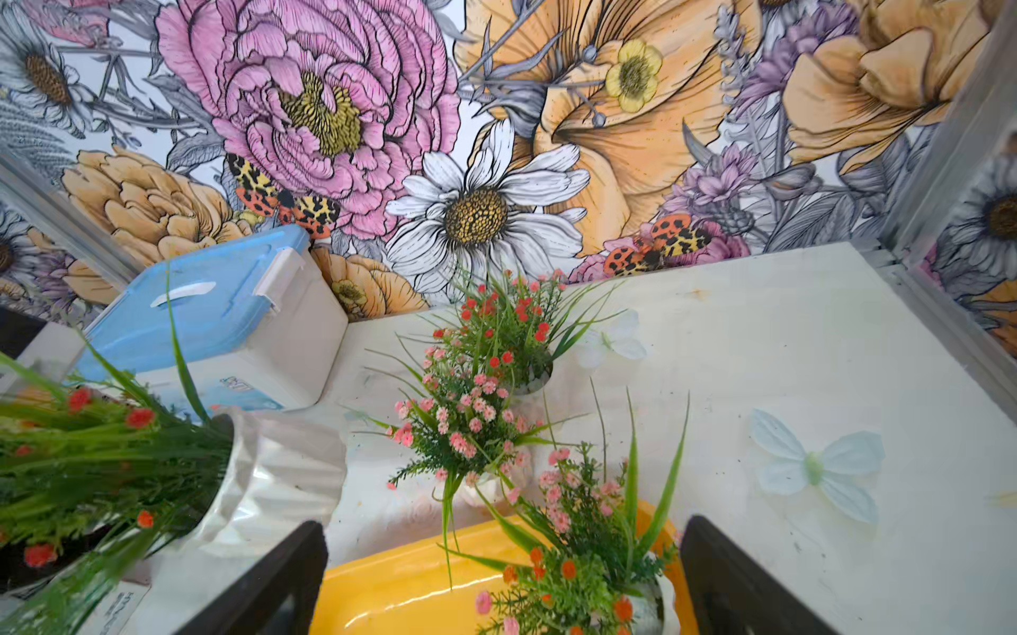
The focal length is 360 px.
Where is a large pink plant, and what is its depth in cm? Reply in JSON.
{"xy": [323, 82], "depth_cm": 41.8}
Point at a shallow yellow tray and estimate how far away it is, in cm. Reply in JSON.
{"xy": [386, 593], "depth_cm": 35.0}
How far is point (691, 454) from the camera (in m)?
0.371
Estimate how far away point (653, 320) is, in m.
0.486
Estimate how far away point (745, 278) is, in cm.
49.1
